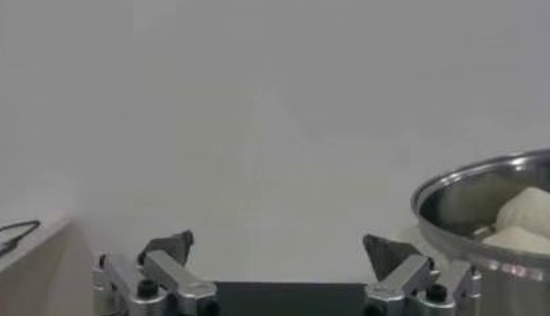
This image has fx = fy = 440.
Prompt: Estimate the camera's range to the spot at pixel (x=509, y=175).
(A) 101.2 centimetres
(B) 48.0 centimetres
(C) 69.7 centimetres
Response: (B) 48.0 centimetres

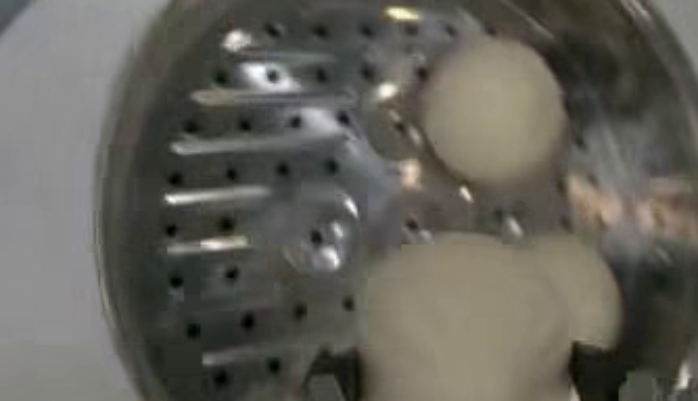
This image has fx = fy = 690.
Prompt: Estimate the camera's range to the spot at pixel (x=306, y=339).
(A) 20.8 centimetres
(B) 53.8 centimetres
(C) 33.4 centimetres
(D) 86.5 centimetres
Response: (C) 33.4 centimetres

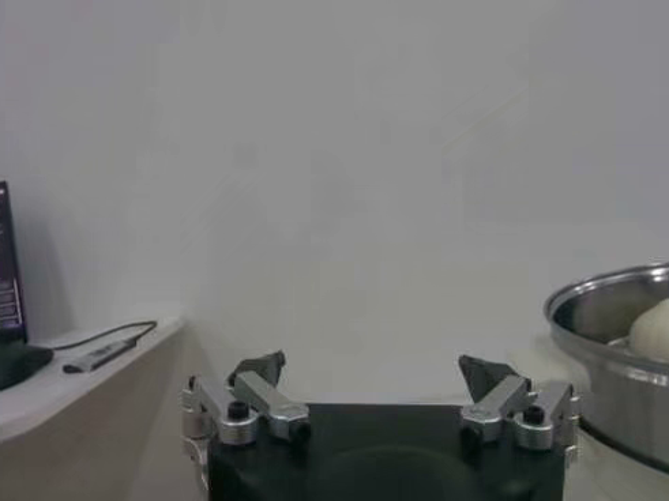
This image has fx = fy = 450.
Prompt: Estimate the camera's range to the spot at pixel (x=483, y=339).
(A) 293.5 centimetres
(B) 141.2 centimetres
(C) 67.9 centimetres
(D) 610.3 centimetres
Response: (C) 67.9 centimetres

